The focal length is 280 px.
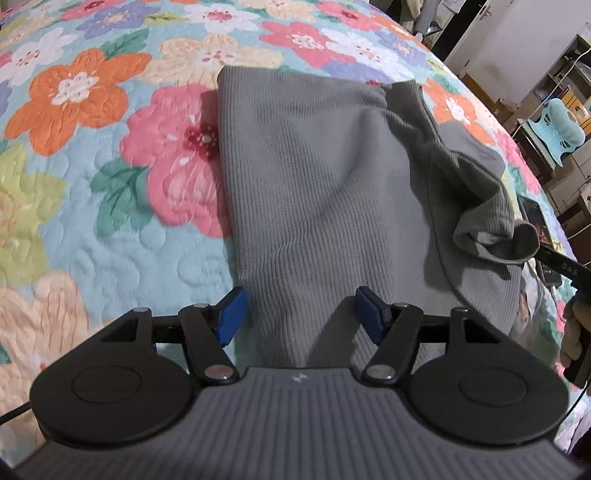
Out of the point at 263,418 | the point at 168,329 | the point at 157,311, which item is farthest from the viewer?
the point at 157,311

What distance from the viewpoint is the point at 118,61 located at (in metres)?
0.226

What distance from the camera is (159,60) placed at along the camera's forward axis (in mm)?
242

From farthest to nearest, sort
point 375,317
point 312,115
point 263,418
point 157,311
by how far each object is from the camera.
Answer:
point 312,115 → point 157,311 → point 375,317 → point 263,418

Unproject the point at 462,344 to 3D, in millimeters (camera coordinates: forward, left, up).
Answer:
(66, -48, -33)

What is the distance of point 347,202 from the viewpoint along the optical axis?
0.651 feet

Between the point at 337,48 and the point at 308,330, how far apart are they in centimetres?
42.5

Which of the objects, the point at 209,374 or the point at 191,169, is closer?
the point at 209,374

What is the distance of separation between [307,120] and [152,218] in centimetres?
15.3

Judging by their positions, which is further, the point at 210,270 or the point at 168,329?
the point at 210,270

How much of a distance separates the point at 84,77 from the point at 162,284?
260mm

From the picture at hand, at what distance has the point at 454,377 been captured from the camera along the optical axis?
0.053 metres

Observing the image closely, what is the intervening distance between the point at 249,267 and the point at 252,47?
0.297m

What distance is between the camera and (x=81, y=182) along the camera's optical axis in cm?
16.1

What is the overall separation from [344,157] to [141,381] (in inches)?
8.57

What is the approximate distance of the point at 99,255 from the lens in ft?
0.487

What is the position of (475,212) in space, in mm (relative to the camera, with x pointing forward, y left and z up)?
(195, -146, 15)

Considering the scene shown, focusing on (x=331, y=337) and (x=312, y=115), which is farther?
(x=312, y=115)

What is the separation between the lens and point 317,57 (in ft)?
1.103

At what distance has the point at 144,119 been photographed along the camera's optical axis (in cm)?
20.2

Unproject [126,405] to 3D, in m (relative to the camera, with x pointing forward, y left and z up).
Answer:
(0.042, 0.038, -0.038)

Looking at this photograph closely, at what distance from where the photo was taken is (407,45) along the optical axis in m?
0.507

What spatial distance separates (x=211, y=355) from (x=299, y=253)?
4.41 inches
